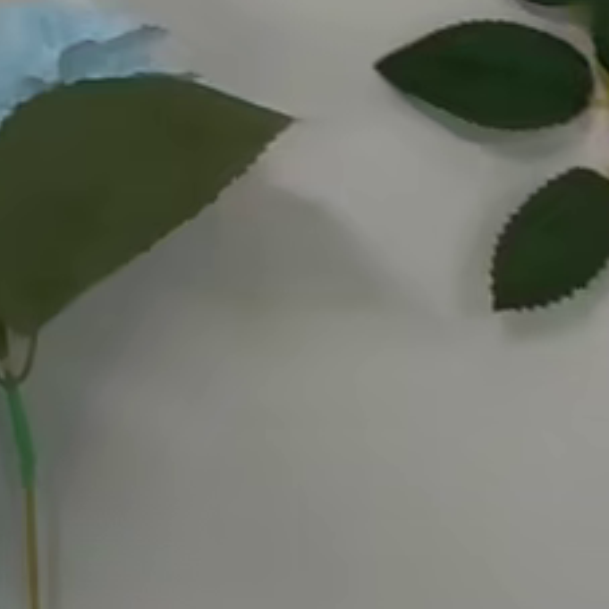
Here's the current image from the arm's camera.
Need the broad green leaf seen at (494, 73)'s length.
0.059 meters
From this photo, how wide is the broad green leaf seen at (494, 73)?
0.029 meters
